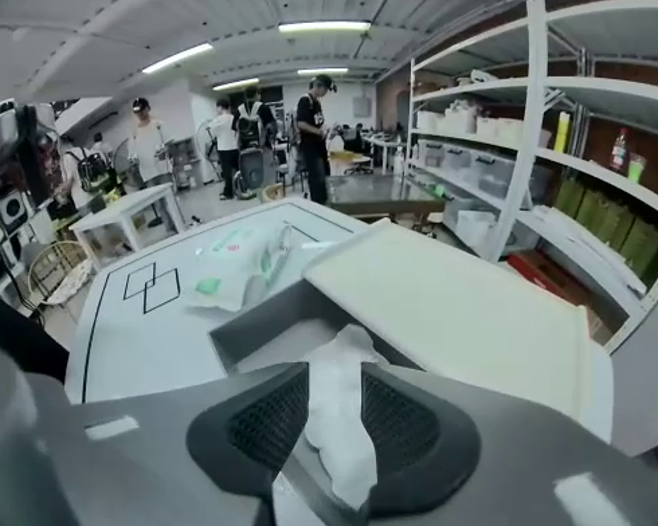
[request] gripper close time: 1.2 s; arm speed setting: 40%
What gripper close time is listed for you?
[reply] The listed gripper close time is 1.2 s.
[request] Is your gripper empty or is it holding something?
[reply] Holding something white
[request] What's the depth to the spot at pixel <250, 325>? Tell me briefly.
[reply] Maybe 17.9 cm.
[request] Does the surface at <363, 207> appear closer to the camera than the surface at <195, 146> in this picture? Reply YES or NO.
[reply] YES
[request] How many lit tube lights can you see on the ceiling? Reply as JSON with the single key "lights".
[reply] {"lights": 4}
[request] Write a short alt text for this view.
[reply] Gripper holding a white item in a busy workshop
